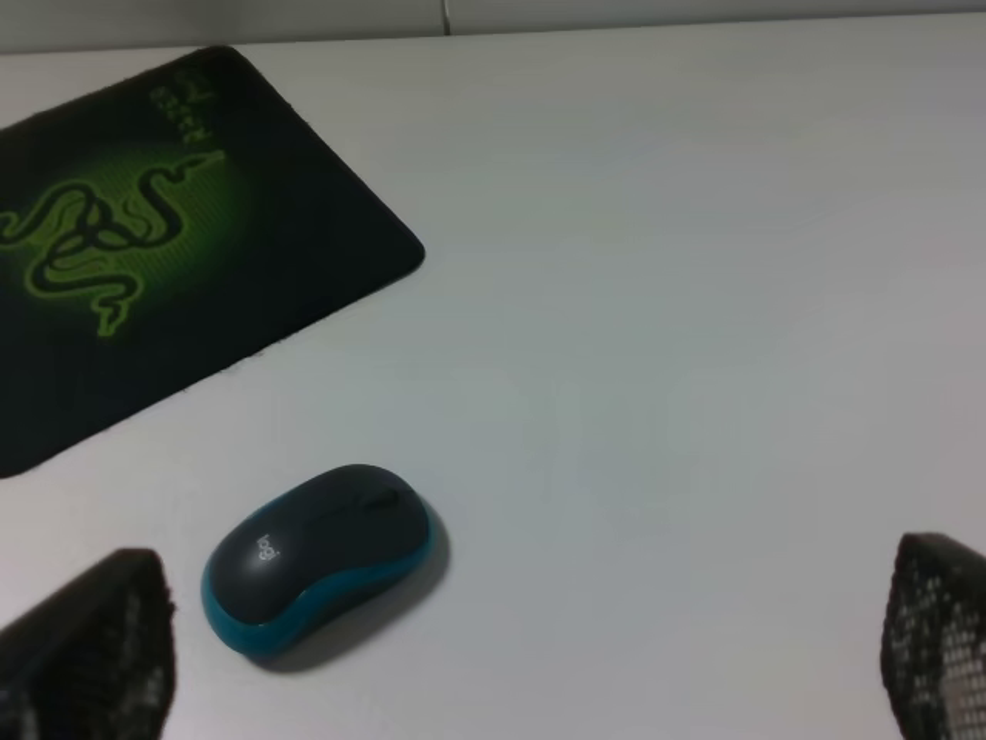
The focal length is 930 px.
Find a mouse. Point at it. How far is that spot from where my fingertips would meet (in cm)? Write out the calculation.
Where the fingertips would meet: at (526, 614), depth: about 12.0 cm
Mouse: at (324, 548), depth: about 37.3 cm
Forward = object depth - fingertip depth = 37.3 - 12.0 = 25.3 cm
Right of the fingertips: about -7.1 cm
Down from the fingertips: about 3.8 cm
Total distance = sqrt(forward^2 + right^2 + down^2) = sqrt(25.3^2 + (-7.1)^2 + 3.8^2) = 26.6 cm
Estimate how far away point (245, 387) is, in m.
0.474
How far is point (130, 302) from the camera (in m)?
0.510
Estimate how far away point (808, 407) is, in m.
0.439
